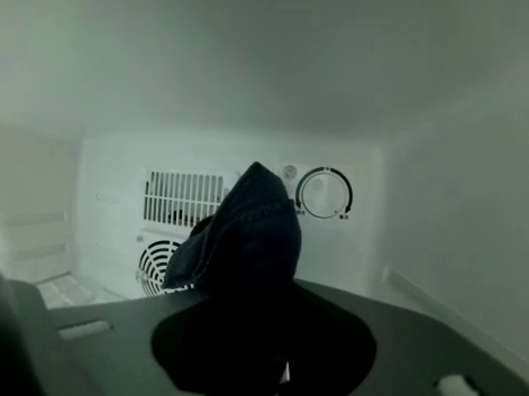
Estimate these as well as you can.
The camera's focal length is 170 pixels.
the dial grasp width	4 cm
